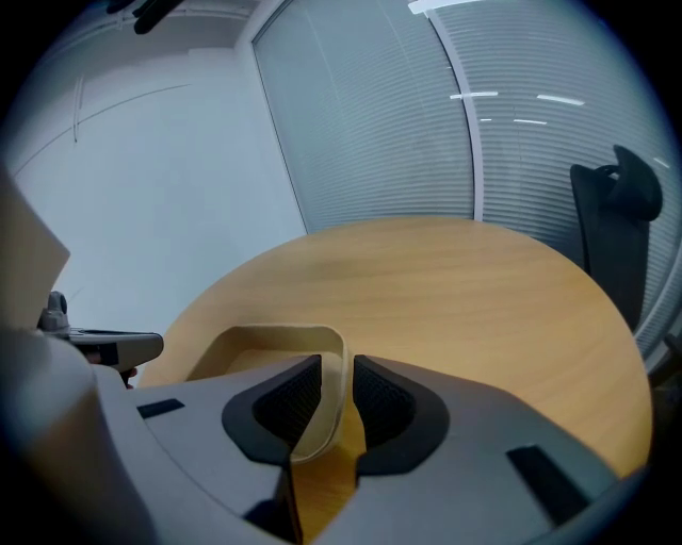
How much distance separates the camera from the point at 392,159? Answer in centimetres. roughly 56.4 cm
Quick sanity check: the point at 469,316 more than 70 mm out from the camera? yes
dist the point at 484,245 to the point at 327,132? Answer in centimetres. roughly 82.5 cm
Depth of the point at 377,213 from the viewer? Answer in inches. roughly 29.2 in
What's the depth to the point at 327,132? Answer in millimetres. roughly 644 mm
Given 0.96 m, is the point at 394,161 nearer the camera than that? yes
